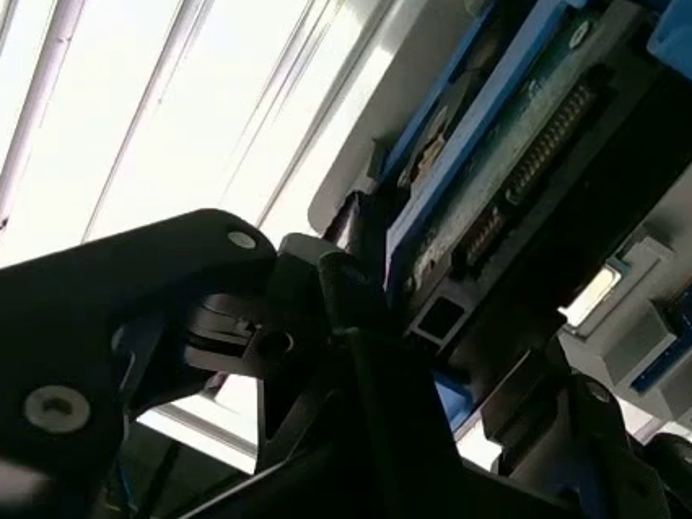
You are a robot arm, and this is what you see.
Quick one: depth of the spot at pixel (673, 386) in centimetres? Reply in plain English.
28.4 cm from the camera.
Quick one: depth of the spot at pixel (91, 506) in centimetres? Reply in plain English.
6.6 cm from the camera.
Quick one: depth of the spot at pixel (528, 152) in centimetres? Reply in plain English.
10.4 cm from the camera.
Quick one: depth of the spot at pixel (165, 189) in centimetres? Reply in plain English.
28.5 cm from the camera.
Quick one: depth of the spot at pixel (585, 210) in centimetres? Reply in plain English.
10.0 cm from the camera.
Quick one: depth of the spot at pixel (282, 306) in centimetres? Reply in plain English.
10.7 cm from the camera.
please estimate depth for the spot at pixel (450, 95)
Measure in centimetres. Reply in plain English.
About 19.4 cm from the camera.
